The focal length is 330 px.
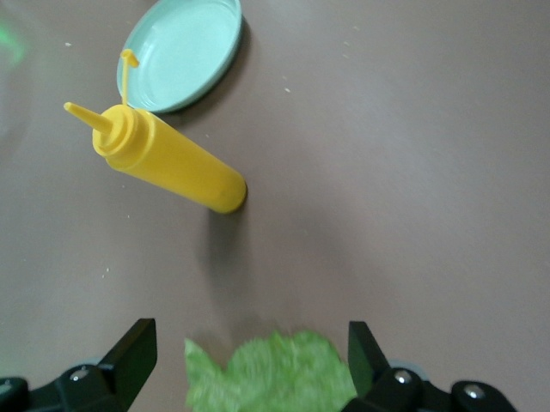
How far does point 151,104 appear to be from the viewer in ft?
1.404

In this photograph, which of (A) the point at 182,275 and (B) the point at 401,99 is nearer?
(B) the point at 401,99

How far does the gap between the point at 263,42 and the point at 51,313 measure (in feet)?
1.398

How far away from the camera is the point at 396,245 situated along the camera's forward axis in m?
0.267

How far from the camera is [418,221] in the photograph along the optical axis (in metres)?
0.265

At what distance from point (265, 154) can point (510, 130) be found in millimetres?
214

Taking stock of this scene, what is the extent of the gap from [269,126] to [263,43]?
11.9 cm

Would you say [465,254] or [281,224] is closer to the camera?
[465,254]

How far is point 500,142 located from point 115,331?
1.349 feet

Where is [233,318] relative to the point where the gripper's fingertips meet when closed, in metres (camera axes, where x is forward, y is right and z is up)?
(0.144, -0.030, -0.043)

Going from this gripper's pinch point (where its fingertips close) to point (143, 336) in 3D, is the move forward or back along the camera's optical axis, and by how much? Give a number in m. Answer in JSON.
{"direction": "back", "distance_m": 0.028}

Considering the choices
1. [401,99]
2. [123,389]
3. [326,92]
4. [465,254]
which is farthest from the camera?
[326,92]

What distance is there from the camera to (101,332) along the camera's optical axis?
369mm

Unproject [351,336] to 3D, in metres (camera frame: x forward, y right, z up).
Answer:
(0.137, 0.031, -0.053)

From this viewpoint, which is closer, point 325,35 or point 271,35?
point 325,35

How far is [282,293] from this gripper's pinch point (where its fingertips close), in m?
0.133

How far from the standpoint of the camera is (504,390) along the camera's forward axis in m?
0.213

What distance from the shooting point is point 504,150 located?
0.255 m

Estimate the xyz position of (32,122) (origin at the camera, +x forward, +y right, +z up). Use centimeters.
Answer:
(57.5, -42.7, 14.9)

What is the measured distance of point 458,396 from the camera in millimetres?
94

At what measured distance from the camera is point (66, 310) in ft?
1.320

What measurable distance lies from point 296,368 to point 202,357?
0.093m

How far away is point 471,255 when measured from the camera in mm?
243

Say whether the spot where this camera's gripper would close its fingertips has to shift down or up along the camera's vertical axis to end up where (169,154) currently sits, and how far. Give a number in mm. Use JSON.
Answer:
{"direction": "up", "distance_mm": 98}

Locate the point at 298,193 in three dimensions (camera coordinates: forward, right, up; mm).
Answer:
(318, 21, 13)

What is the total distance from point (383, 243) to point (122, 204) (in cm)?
31.9

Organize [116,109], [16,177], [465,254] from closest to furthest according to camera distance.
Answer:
[116,109] < [465,254] < [16,177]
